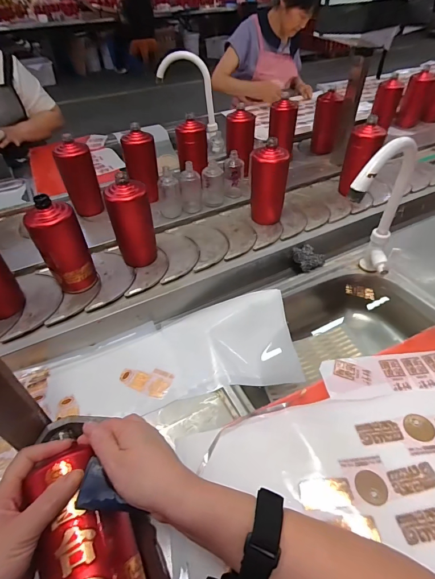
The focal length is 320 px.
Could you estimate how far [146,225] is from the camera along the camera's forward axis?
0.668m

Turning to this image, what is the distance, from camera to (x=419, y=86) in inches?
45.86

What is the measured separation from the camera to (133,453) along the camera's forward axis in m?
0.298

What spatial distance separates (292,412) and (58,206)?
51.5 cm

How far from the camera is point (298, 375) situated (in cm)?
58.6

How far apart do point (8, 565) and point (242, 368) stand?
1.278 ft

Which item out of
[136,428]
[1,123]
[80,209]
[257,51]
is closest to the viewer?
[136,428]

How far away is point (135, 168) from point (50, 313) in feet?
1.389

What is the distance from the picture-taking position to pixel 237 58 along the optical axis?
4.760 feet

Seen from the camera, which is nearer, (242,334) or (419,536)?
(419,536)

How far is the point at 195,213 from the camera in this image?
844 millimetres

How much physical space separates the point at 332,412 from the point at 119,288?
0.449m

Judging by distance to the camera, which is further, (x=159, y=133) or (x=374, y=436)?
(x=159, y=133)

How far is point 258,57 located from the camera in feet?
4.856

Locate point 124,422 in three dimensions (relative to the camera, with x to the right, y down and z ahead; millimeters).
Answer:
(-100, 144, 350)

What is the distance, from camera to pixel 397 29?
2.386ft

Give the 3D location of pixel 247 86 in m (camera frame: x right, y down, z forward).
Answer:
(0.137, -0.917, 1.462)

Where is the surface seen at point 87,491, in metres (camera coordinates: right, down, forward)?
(-0.111, 0.174, 0.279)

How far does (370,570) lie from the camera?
248mm

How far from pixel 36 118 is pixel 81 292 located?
92.2cm

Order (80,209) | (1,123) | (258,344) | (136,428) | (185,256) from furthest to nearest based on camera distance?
1. (1,123)
2. (80,209)
3. (185,256)
4. (258,344)
5. (136,428)

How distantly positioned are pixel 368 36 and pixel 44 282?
88.2 cm

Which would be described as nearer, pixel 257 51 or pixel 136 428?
pixel 136 428
